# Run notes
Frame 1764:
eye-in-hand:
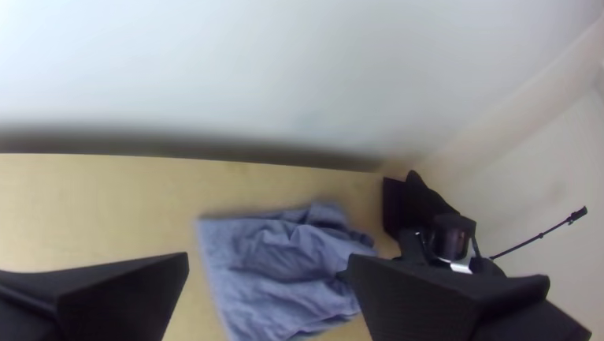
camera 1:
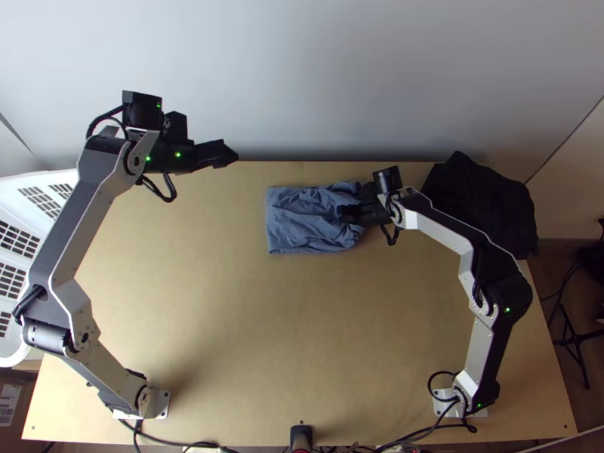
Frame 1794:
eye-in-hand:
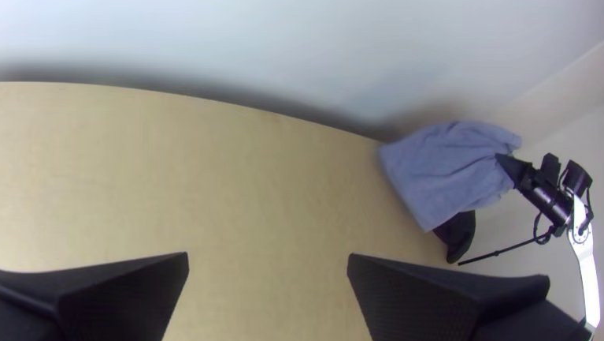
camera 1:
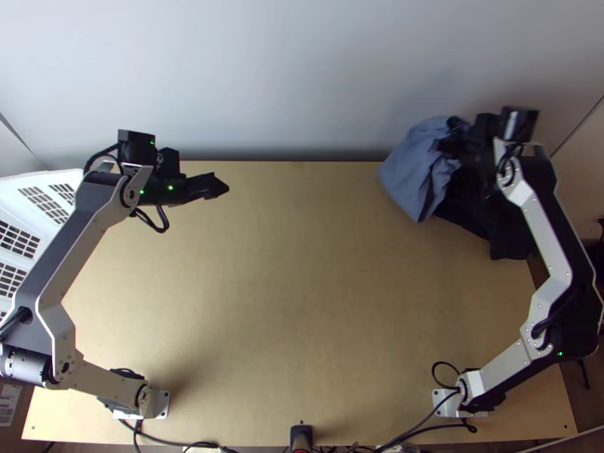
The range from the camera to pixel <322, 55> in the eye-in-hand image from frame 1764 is 18.3 in.
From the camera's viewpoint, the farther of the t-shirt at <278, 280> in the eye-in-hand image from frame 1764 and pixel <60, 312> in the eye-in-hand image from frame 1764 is the t-shirt at <278, 280> in the eye-in-hand image from frame 1764.
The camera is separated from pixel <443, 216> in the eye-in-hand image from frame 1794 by 21.9 in.
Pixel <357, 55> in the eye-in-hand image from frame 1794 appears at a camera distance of 20.9 in.
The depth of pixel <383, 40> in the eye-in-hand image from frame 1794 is 19.7 in.
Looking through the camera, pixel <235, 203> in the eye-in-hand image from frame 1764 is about 17.0 in away.
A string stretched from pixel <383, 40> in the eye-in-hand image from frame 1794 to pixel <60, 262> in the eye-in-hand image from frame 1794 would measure 25.0 in.
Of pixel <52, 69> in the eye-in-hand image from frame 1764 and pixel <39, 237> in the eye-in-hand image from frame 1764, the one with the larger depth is pixel <52, 69> in the eye-in-hand image from frame 1764.
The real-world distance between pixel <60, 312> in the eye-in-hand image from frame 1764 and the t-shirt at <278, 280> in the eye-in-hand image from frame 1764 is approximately 15.6 in.
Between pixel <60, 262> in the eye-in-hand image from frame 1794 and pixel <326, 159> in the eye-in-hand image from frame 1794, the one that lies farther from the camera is pixel <326, 159> in the eye-in-hand image from frame 1794.
